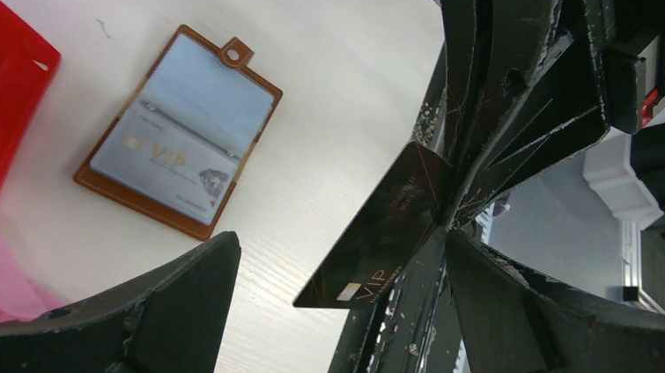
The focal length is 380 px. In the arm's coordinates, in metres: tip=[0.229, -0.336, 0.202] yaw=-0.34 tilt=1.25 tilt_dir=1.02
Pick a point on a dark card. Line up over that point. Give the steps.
Dark card: at (380, 230)
Where the gripper would land: (341, 234)
Error right in the picture ≈ 0.017 m
Error up in the picture ≈ 0.002 m
Picture right, in the arm's axes = (cos(yaw), sin(yaw)) = (cos(-0.34), sin(-0.34)) = (0.943, -0.333)
Picture up, in the arm's axes = (-sin(yaw), cos(yaw)) = (0.333, 0.943)
Move = error right × picture right + error up × picture up = 0.017 × (0.943, -0.333) + 0.002 × (0.333, 0.943) = (0.017, -0.004) m
New position = tip + move = (0.229, -0.336) + (0.017, -0.004) = (0.246, -0.340) m
Distance to move = √(0.017² + (-0.004)²) = 0.017 m
Already lined up (within 0.02 m)? 0.017 < 0.02, so yes
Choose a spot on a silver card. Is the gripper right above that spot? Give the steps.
Silver card: at (165, 164)
Where the gripper would land: (341, 234)
Error right in the picture ≈ -0.049 m
Error up in the picture ≈ 0.079 m
Picture right, in the arm's axes = (cos(yaw), sin(yaw)) = (cos(-0.34), sin(-0.34)) = (0.943, -0.333)
Picture up, in the arm's axes = (-sin(yaw), cos(yaw)) = (0.333, 0.943)
Move = error right × picture right + error up × picture up = -0.049 × (0.943, -0.333) + 0.079 × (0.333, 0.943) = (-0.020, 0.091) m
New position = tip + move = (0.229, -0.336) + (-0.020, 0.091) = (0.209, -0.245) m
Distance to move = √((-0.020)² + 0.091²) = 0.093 m
Lined up (within 0.02 m)? 0.093 ≥ 0.02, so no
